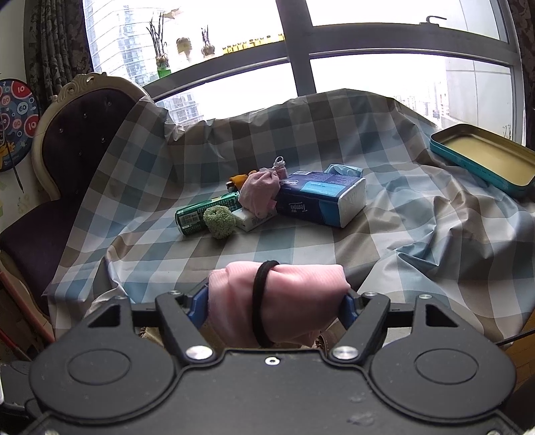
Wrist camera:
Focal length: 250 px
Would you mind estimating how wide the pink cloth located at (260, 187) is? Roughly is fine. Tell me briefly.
My estimate is 0.06 m.

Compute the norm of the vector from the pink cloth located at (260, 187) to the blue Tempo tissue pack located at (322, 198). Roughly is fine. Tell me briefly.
I'd say 0.11 m.

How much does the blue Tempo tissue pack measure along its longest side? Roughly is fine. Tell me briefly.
Best guess, 0.16 m.

